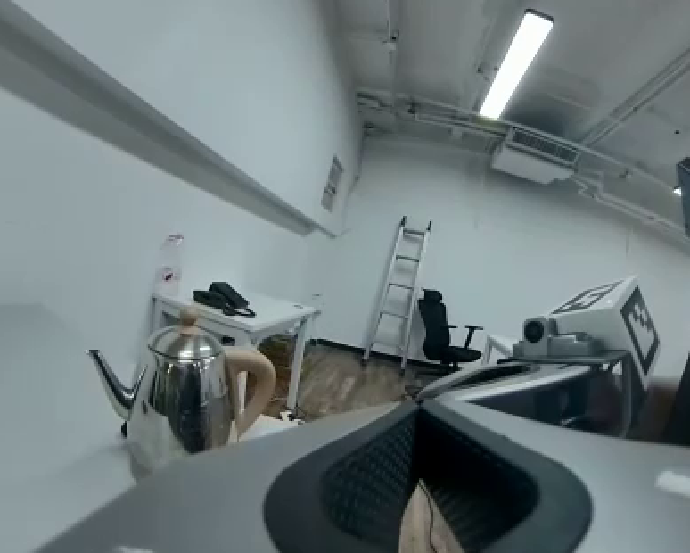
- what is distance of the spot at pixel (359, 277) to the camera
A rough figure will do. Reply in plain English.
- Relative to the camera, the spot at pixel (359, 277) sits at a depth of 3.6 m.
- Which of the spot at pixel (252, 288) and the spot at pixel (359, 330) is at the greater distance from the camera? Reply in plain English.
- Comparing how far the spot at pixel (252, 288) and the spot at pixel (359, 330) are from the camera, the farther is the spot at pixel (359, 330).
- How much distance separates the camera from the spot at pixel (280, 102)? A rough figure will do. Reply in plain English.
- The spot at pixel (280, 102) sits 1.6 m from the camera.
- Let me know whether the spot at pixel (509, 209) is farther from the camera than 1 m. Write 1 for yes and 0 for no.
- 1
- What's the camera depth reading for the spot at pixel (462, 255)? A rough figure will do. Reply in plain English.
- The spot at pixel (462, 255) has a depth from the camera of 3.3 m.
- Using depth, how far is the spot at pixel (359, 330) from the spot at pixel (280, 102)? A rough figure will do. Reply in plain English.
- The 3D distance between the spot at pixel (359, 330) and the spot at pixel (280, 102) comes to 2.7 m.
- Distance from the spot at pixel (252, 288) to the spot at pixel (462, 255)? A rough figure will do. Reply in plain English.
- The segment joining the spot at pixel (462, 255) and the spot at pixel (252, 288) has a length of 2.5 m.
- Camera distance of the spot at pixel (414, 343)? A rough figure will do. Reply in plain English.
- The range from the camera to the spot at pixel (414, 343) is 3.4 m.
